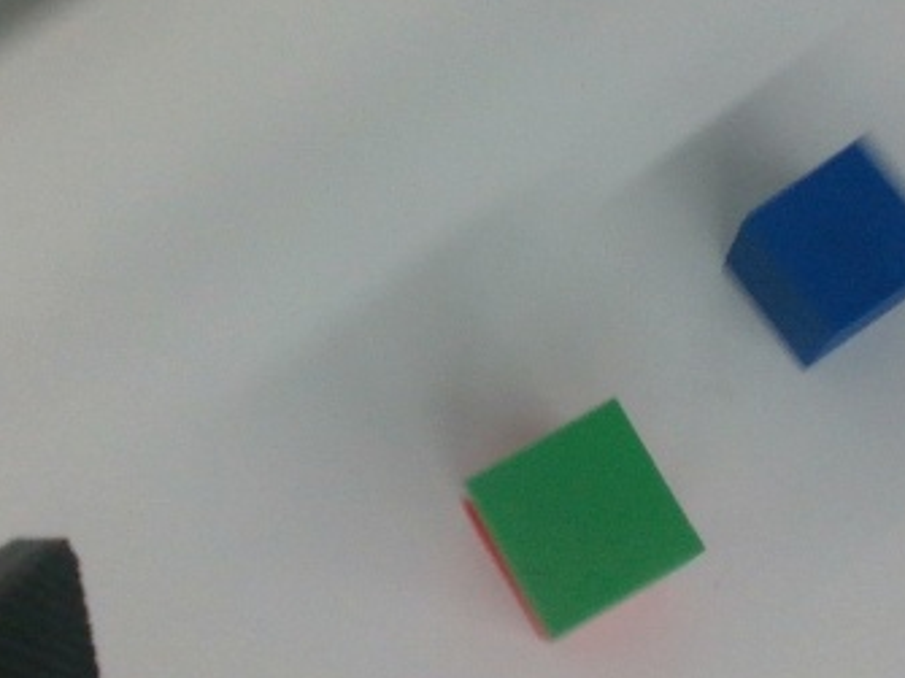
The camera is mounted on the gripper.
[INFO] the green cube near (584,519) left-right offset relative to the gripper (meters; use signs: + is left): -0.015
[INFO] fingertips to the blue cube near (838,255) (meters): 0.315
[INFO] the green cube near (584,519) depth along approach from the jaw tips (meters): 0.196
